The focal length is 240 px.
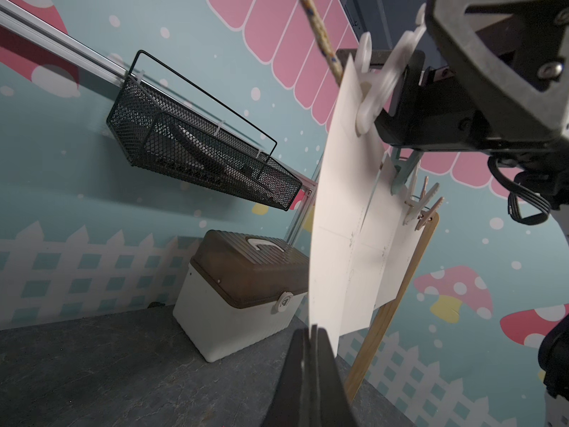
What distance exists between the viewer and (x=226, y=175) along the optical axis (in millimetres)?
446

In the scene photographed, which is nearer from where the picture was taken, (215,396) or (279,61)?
(215,396)

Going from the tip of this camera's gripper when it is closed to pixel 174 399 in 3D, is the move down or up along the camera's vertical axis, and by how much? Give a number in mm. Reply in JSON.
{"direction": "down", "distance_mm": 243}

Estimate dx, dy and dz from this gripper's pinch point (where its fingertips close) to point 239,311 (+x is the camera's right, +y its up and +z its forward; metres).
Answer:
(-0.099, -0.139, 0.406)

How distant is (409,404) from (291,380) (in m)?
0.85

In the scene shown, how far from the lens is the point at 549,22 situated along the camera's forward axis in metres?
0.08

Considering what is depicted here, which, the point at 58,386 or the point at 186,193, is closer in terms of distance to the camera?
the point at 58,386

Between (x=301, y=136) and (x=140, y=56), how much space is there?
49.0cm

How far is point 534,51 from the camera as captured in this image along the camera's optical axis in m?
0.09

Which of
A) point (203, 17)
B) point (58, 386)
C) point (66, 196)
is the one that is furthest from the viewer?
point (203, 17)

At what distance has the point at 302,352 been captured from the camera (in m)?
0.08

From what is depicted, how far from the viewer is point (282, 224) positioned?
933mm

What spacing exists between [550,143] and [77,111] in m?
0.56

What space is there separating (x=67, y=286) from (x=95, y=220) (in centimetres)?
12.8

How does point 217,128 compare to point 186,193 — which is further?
point 186,193

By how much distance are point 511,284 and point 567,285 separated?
104 millimetres

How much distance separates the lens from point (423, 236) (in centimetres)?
40.7

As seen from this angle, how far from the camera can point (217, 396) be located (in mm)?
460

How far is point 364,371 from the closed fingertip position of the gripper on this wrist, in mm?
447

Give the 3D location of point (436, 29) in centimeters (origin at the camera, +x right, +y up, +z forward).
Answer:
(5.9, 6.7, 8.5)

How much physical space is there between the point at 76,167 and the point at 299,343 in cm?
51.6

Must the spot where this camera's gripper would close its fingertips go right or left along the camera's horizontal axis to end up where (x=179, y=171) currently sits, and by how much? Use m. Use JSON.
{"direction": "left", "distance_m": 0.166}

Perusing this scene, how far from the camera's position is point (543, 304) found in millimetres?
530

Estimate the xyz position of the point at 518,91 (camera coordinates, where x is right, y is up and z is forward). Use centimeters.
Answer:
(9.2, 4.5, 8.4)

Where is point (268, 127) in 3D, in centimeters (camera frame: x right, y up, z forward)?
(-4.2, 23.6, 69.9)

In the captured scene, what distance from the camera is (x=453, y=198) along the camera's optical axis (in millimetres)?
670

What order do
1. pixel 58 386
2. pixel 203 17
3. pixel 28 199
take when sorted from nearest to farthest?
pixel 58 386
pixel 28 199
pixel 203 17
